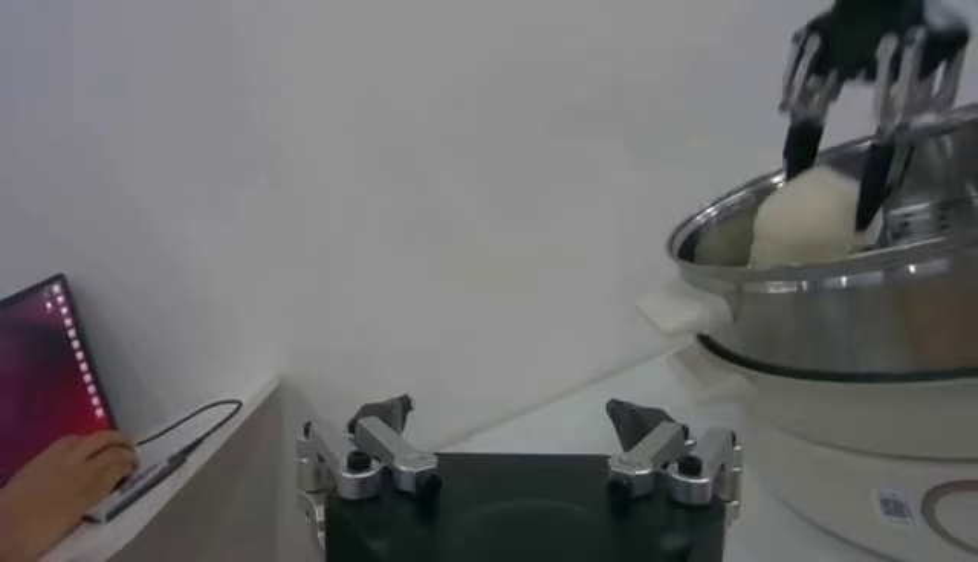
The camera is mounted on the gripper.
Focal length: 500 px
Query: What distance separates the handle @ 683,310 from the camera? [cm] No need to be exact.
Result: Roughly 36cm.
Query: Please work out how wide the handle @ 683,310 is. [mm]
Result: Roughly 49mm.
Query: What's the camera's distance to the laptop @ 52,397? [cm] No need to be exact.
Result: Roughly 68cm.
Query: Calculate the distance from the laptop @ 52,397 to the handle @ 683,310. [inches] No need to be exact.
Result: Roughly 32in.
